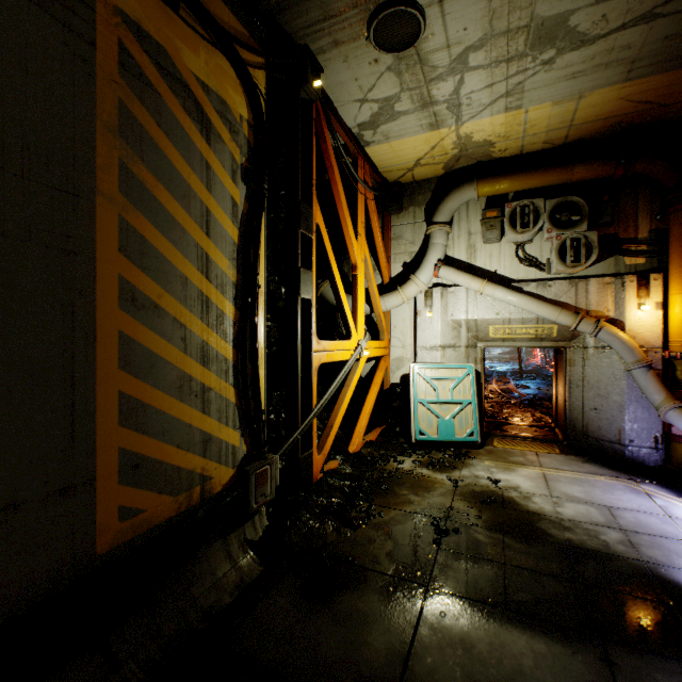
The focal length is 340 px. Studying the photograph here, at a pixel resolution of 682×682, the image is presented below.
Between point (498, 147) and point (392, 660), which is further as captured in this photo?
point (498, 147)

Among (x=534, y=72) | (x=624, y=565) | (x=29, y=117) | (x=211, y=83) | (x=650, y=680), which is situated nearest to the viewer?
(x=29, y=117)

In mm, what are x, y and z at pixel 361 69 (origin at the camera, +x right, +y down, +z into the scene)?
(347, -4533, 5699)

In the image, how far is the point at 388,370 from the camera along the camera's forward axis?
9.80 m

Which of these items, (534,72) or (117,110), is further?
(534,72)

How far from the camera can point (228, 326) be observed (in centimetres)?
395

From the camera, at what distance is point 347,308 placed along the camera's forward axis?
7.15m

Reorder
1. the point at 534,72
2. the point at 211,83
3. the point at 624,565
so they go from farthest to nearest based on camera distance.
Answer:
the point at 534,72
the point at 624,565
the point at 211,83

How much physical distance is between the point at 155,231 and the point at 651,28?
7366 mm

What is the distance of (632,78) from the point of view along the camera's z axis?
5.88 metres

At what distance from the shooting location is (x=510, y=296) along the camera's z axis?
812cm

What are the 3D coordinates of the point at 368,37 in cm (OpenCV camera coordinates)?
(40, -449, 505)

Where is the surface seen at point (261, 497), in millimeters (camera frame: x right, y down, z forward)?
(-993, 1953, 4266)

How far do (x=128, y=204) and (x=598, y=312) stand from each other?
8992mm

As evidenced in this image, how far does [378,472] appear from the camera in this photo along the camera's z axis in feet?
22.3

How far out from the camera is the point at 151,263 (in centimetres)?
308

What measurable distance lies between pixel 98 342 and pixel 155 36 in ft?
9.27

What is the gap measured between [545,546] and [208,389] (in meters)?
4.61

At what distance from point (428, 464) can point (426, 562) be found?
333 centimetres

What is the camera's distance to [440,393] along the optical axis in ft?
28.2

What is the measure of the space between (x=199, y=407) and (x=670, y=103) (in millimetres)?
9831

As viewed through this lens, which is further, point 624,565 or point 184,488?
point 624,565

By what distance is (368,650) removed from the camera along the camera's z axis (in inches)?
114
